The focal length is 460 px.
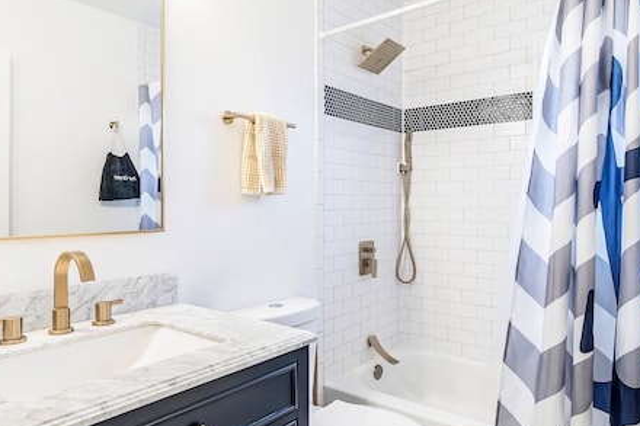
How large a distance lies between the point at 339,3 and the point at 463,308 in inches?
74.8

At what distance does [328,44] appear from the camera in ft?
7.80

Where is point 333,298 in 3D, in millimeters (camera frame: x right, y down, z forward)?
(81, 460, 2445)

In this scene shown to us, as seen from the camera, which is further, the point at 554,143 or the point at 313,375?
the point at 313,375

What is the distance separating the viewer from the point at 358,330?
262cm

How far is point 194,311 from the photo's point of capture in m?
1.54

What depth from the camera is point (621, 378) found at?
142 centimetres

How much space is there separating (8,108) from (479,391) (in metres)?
2.60

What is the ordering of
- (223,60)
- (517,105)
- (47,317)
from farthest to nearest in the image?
(517,105), (223,60), (47,317)

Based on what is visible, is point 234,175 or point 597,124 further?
point 234,175

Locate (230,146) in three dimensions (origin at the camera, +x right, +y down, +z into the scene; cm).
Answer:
(-36, -27, 188)

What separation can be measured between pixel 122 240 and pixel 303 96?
110 cm

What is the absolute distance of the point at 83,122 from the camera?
1.48 m

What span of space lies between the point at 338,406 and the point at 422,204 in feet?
4.96

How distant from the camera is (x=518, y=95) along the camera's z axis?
2.49 meters

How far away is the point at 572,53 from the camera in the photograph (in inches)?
60.6

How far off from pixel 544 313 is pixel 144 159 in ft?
4.85

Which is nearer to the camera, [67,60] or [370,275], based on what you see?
[67,60]

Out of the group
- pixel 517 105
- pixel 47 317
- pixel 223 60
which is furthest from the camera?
pixel 517 105

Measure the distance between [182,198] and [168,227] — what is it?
0.12 m

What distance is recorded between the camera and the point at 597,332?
152 cm

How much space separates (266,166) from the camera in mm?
1876

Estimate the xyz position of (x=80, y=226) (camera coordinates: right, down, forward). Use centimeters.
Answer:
(-73, 4, 147)
